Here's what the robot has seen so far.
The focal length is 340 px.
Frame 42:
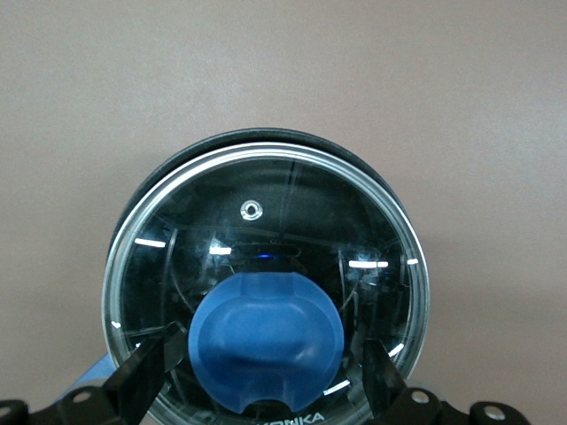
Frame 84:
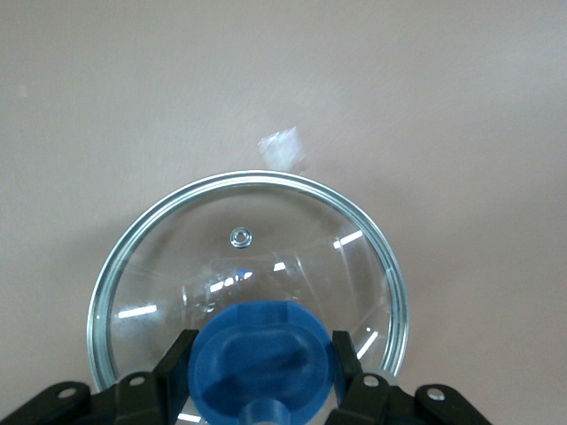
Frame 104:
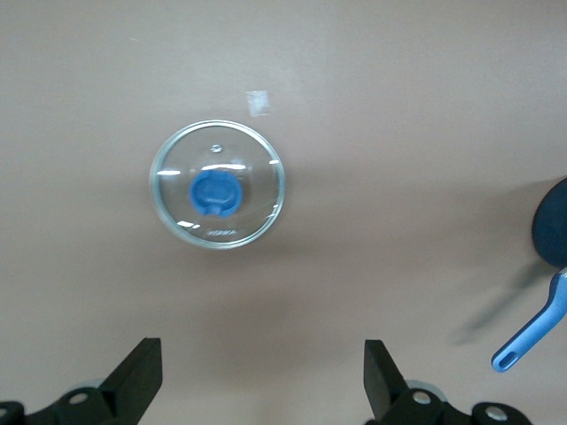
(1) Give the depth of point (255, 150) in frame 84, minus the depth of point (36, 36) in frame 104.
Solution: -17.0 centimeters
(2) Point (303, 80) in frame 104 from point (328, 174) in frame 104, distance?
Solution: About 12.5 centimeters
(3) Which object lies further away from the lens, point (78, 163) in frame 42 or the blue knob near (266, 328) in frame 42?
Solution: Point (78, 163) in frame 42
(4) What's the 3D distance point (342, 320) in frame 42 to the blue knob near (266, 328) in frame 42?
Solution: About 4.5 centimeters
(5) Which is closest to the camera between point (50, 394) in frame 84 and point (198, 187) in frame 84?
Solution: Point (50, 394) in frame 84
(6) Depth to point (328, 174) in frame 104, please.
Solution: About 46.5 centimeters
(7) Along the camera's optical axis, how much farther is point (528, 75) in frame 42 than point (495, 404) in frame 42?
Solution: About 15.5 centimeters
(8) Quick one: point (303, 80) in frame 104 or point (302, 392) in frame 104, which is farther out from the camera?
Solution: Point (302, 392) in frame 104
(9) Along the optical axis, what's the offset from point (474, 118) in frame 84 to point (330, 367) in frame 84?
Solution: About -9.6 centimeters
